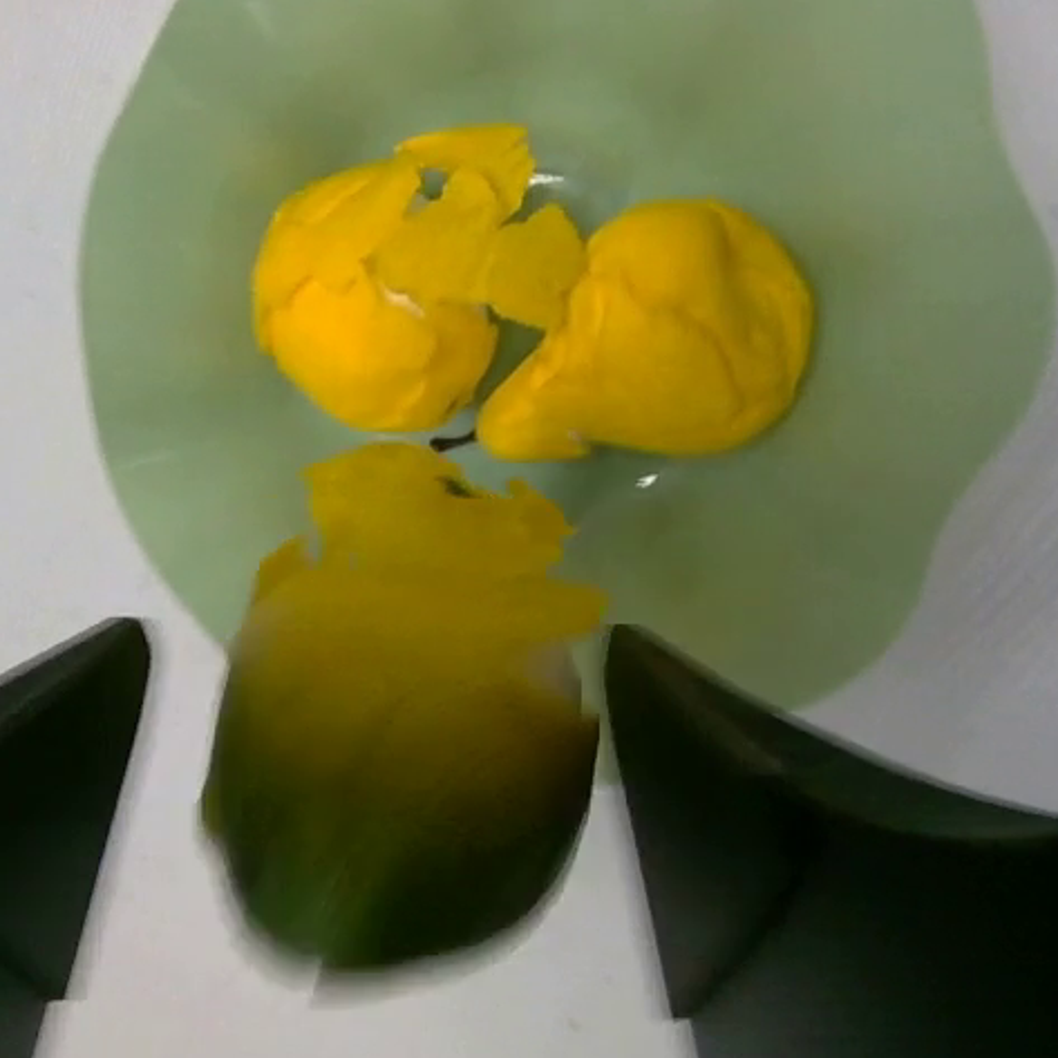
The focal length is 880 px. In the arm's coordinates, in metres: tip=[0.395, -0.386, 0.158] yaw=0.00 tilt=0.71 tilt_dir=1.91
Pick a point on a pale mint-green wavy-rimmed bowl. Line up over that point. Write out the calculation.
Pale mint-green wavy-rimmed bowl: at (824, 513)
Spot straight below the gripper: (372, 641)
Gap right in the image ≈ 0.084 m
Gap up in the image ≈ 0.010 m
Image right, in the arm's axes = (cos(yaw), sin(yaw)) = (cos(0.00), sin(0.00)) = (1.000, 0.000)
Image up, in the arm's axes = (-sin(yaw), cos(yaw)) = (0.000, 1.000)
Move = gap right × image right + gap up × image up = 0.084 × (1.000, 0.000) + 0.010 × (0.000, 1.000) = (0.084, 0.010) m
Goal = tip + move = (0.395, -0.386) + (0.084, 0.010) = (0.479, -0.376) m
Length of the move = √(0.084² + 0.010²) = 0.085 m
Lined up before moving (within 0.02 m)? 0.085 ≥ 0.02, so no
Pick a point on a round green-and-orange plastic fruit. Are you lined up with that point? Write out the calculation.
Round green-and-orange plastic fruit: at (399, 781)
Spot straight below the gripper: (372, 641)
Gap right in the image ≈ 0.015 m
Gap up in the image ≈ -0.008 m
Image right, in the arm's axes = (cos(yaw), sin(yaw)) = (cos(0.00), sin(0.00)) = (1.000, 0.000)
Image up, in the arm's axes = (-sin(yaw), cos(yaw)) = (0.000, 1.000)
Move = gap right × image right + gap up × image up = 0.015 × (1.000, 0.000) + (-0.008) × (0.000, 1.000) = (0.015, -0.008) m
Goal = tip + move = (0.395, -0.386) + (0.015, -0.008) = (0.410, -0.394) m
Length of the move = √(0.015² + (-0.008)²) = 0.017 m
Lined up (within 0.02 m)? 0.017 < 0.02, so yes
